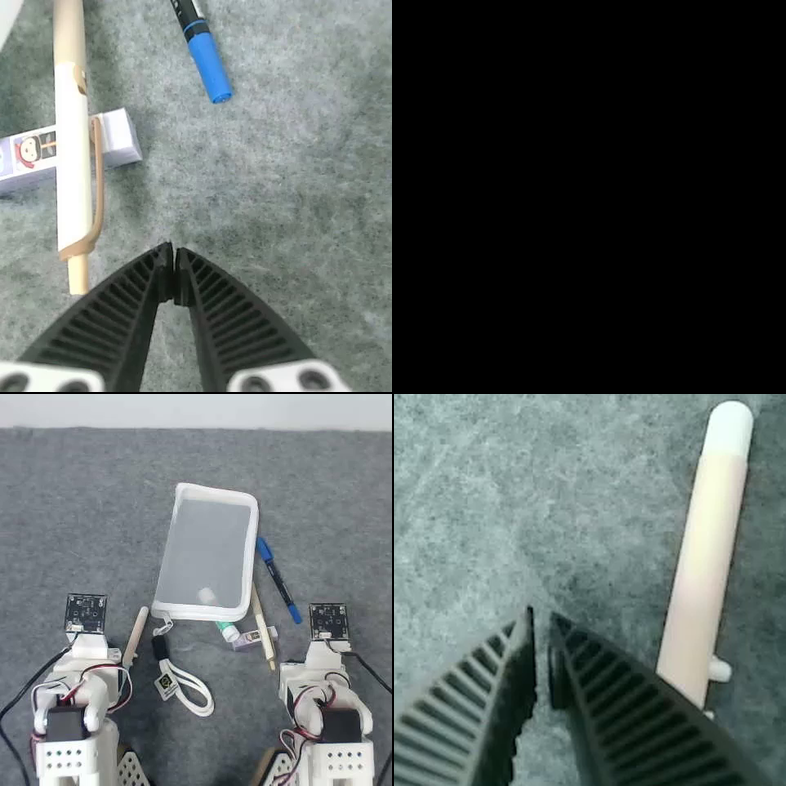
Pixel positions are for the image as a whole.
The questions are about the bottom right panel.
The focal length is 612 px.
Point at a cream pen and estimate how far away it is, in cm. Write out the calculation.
Location: (705, 562)
Endpoints: (680, 549), (730, 556)
Span in the image = sqrt((730 - 680)**2 + (556 - 549)**2) = 50 px
Physical span ~ 1.3 cm
Depth = focal length * physical span / span in the image = 612 * 1.3 / 50 = 15.9 cm
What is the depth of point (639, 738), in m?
0.098
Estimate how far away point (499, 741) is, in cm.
10.3
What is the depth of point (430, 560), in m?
0.180
